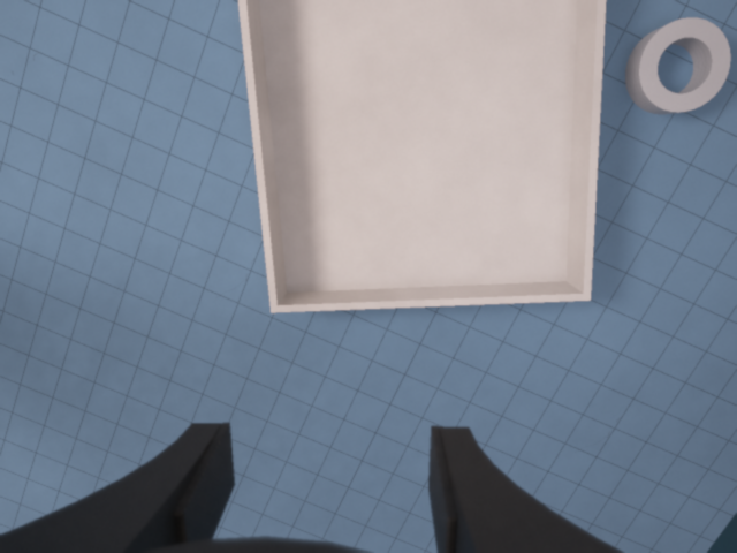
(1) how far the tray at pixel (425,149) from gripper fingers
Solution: 26.0 centimeters
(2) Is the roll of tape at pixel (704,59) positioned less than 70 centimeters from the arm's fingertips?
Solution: yep
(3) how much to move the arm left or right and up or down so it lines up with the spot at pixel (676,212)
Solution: 21.5 centimeters to the right / 1.8 centimeters up
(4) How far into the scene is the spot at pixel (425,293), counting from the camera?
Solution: 34.1 centimeters
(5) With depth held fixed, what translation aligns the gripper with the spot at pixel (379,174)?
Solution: 1.1 centimeters to the right / 4.3 centimeters up
